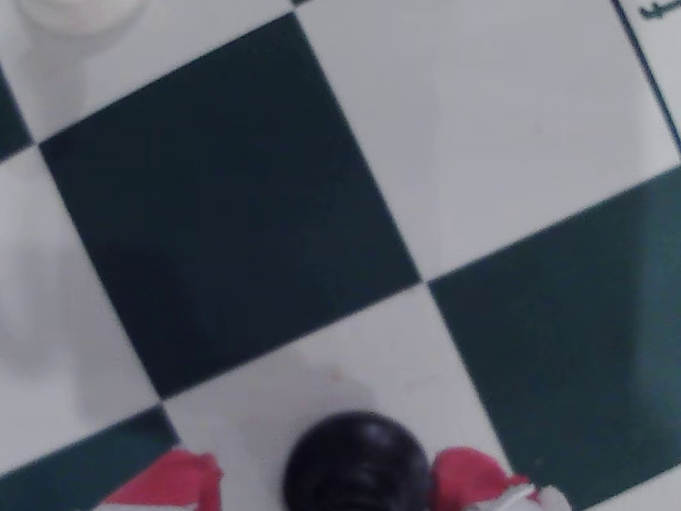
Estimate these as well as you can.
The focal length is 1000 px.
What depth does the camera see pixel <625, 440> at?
About 12.3 centimeters.

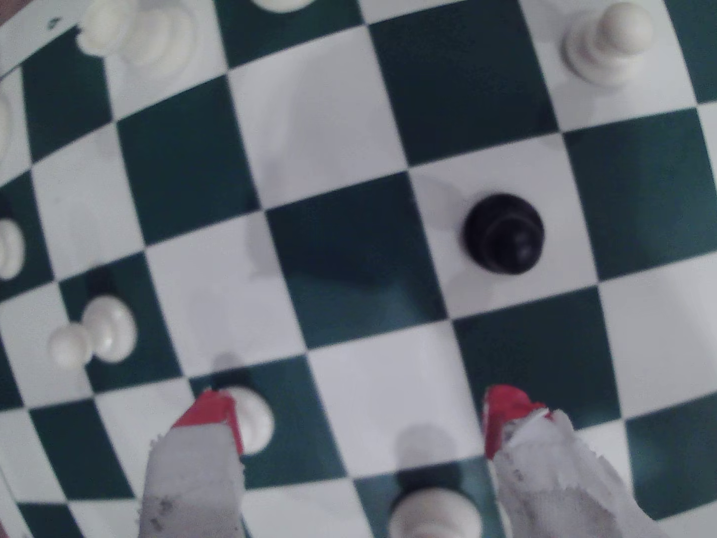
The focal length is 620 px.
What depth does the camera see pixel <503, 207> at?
About 13.2 centimeters.

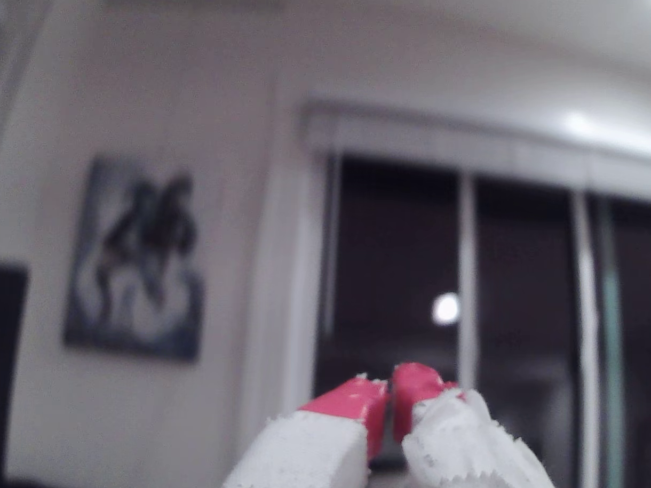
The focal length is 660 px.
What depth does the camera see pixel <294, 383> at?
About 183.9 centimeters.

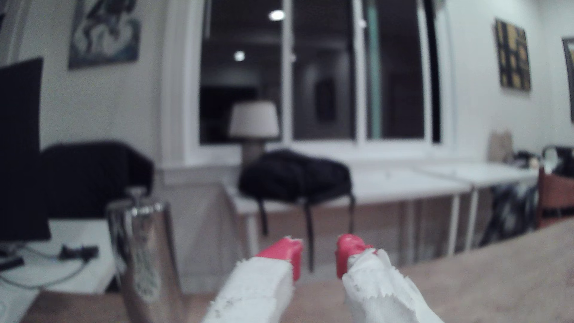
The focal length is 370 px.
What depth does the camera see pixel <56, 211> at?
About 93.1 centimeters.

